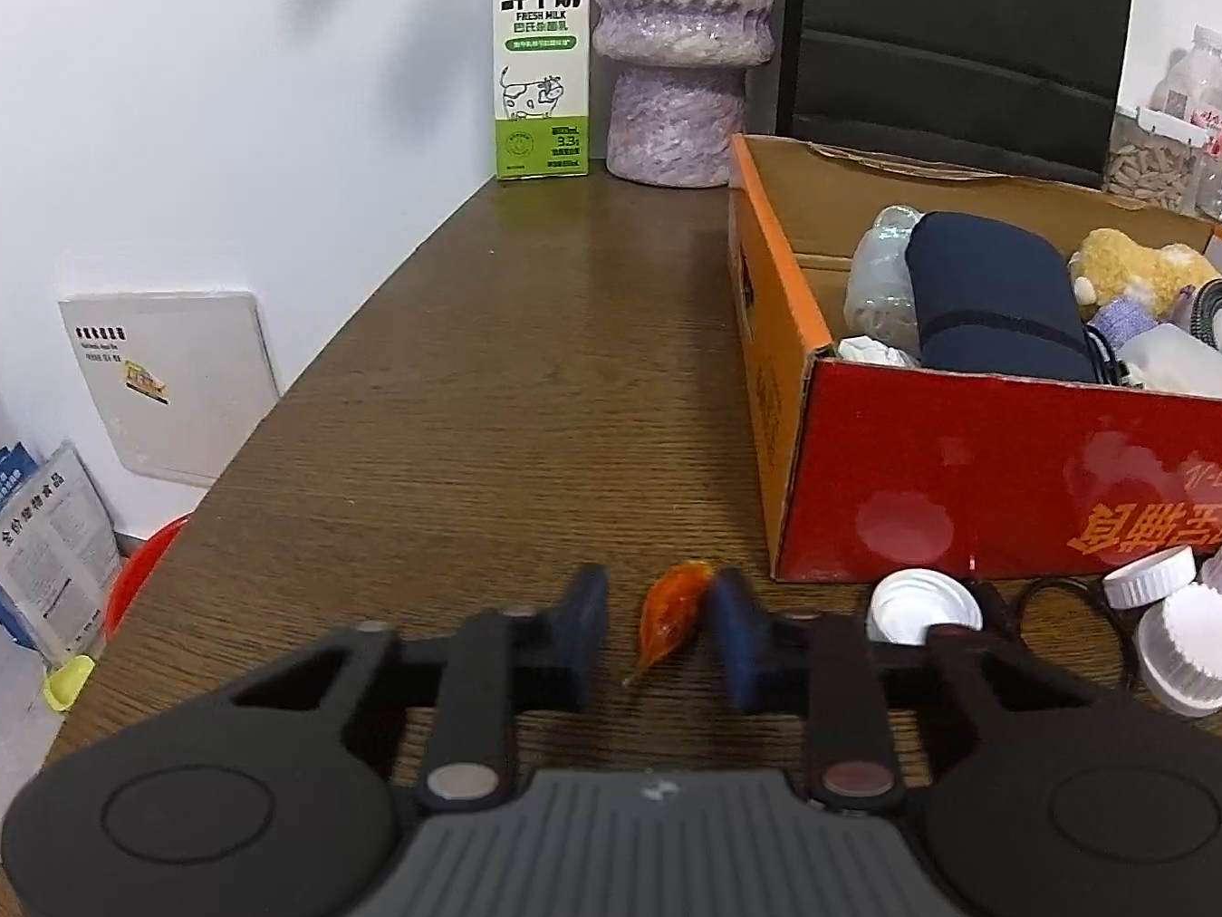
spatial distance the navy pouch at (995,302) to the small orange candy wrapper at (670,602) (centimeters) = 15.1
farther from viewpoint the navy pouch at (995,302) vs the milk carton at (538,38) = milk carton
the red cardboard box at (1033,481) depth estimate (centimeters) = 15.1
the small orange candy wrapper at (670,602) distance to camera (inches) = 6.5
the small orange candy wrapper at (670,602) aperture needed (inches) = 0.6
